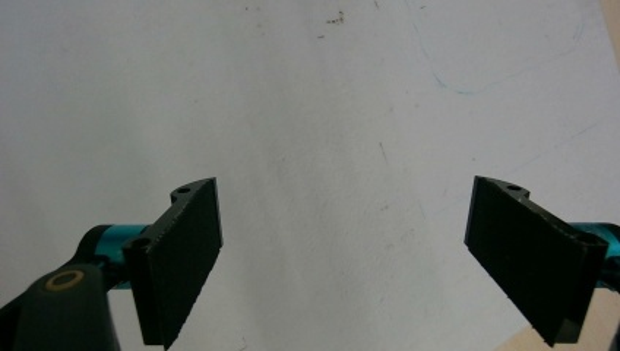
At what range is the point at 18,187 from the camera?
0.168 metres

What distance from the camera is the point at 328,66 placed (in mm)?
220

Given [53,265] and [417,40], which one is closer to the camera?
[53,265]

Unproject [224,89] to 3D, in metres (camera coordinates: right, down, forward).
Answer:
(-0.054, -0.053, 0.200)

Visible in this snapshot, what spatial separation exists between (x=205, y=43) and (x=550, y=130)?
29.2 centimetres

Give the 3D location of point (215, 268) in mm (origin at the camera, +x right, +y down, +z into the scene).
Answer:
(-58, 58, 196)

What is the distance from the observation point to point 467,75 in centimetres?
25.3

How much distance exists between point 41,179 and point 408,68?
0.244 m

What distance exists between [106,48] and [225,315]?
6.81 inches

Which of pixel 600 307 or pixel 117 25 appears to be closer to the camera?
pixel 117 25

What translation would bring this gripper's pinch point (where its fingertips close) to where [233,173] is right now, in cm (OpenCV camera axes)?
(-5.7, -0.8, 8.8)

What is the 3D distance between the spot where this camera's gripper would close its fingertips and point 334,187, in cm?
10.7

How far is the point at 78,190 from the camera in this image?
0.176m

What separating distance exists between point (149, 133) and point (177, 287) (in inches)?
5.55

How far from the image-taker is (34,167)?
0.170m

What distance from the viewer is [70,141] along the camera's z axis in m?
0.175

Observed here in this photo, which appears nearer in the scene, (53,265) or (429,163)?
(53,265)

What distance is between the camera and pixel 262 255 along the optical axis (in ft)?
0.669

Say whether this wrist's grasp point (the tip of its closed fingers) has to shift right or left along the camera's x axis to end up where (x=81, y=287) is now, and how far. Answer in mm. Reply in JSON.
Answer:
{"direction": "left", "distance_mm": 49}

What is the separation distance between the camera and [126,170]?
0.183 m

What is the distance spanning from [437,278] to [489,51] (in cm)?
18.8

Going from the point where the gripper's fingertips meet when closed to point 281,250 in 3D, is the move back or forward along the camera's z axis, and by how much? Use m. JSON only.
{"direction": "forward", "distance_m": 0.095}

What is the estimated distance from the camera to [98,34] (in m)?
0.180

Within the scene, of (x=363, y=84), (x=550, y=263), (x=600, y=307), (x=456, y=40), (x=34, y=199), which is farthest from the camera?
(x=600, y=307)

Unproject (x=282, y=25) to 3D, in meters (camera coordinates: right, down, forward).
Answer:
(-0.018, -0.100, 0.211)

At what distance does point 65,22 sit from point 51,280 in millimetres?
180

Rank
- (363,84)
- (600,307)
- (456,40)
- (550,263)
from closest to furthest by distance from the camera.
(550,263) < (363,84) < (456,40) < (600,307)
